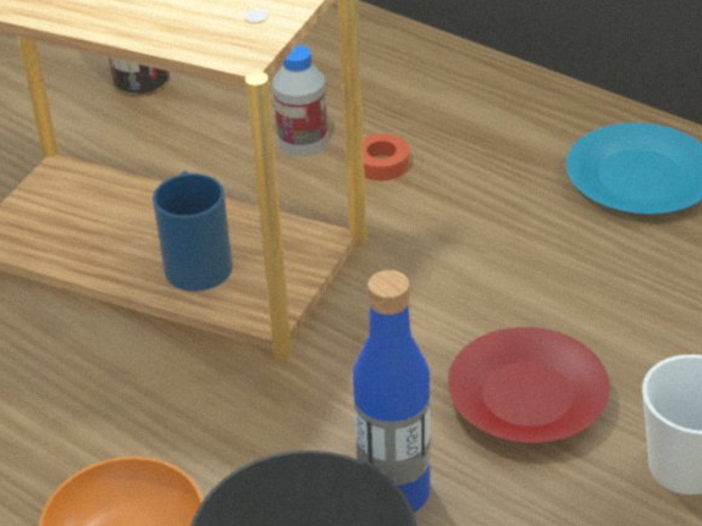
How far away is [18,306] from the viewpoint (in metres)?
1.432

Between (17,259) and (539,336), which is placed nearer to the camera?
(539,336)

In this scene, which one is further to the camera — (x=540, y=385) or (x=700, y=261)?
(x=700, y=261)

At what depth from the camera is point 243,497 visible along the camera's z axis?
1186 millimetres

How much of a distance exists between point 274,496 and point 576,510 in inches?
9.80

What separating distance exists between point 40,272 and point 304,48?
14.22 inches

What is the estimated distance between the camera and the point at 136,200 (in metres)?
1.531

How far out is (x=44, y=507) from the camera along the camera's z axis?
1.199 m

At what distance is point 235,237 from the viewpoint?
1480 millimetres

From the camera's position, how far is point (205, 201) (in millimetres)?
1428

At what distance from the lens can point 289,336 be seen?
135.3cm

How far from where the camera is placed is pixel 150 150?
1616 millimetres

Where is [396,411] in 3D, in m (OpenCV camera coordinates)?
(0.035, 0.114, 1.137)

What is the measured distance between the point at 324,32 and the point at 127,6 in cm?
55.1

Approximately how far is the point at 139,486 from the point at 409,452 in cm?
23.5

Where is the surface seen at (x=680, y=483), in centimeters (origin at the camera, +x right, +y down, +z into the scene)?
(27.0, 18.1, 121.7)

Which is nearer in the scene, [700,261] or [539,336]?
[539,336]
